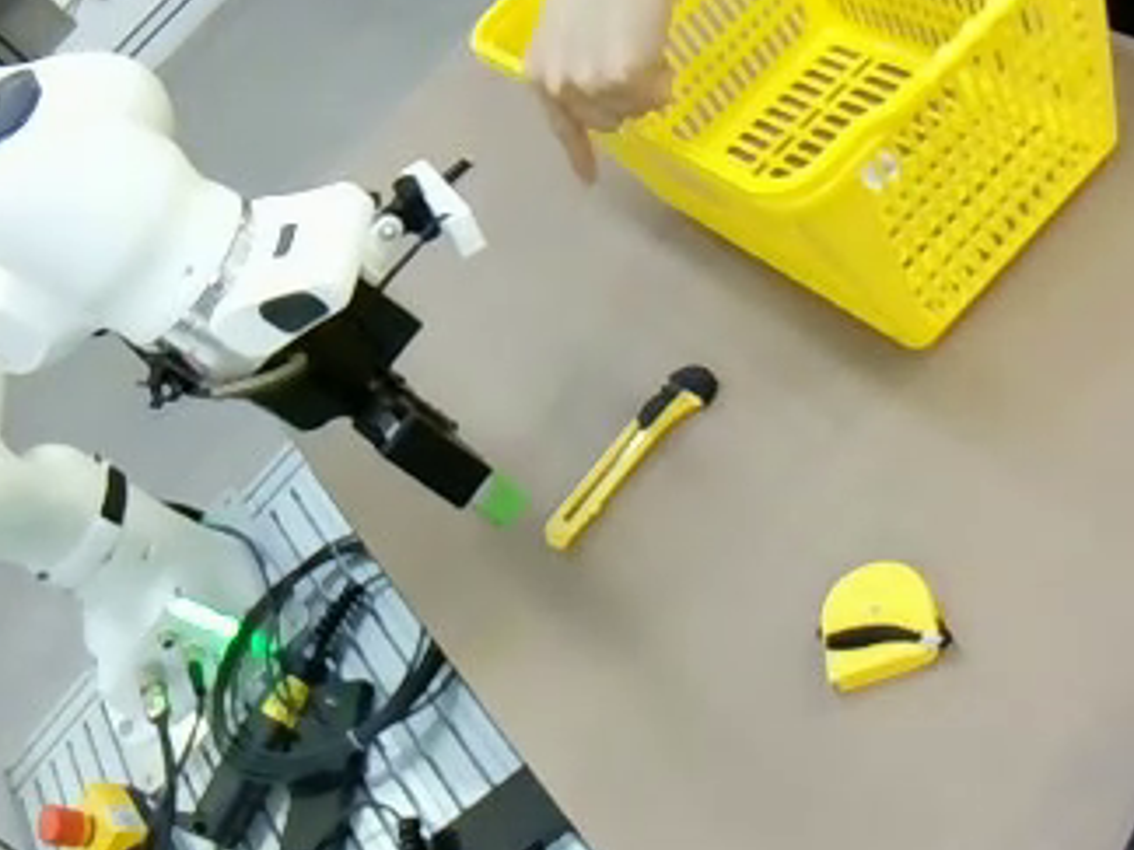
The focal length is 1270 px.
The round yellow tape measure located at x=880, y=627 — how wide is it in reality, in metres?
about 0.064 m
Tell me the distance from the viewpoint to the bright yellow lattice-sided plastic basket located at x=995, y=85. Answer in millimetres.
about 594 mm
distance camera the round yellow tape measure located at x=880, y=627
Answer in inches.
about 24.6 in
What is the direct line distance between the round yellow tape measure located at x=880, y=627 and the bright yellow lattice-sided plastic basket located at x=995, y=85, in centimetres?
about 27.9 cm
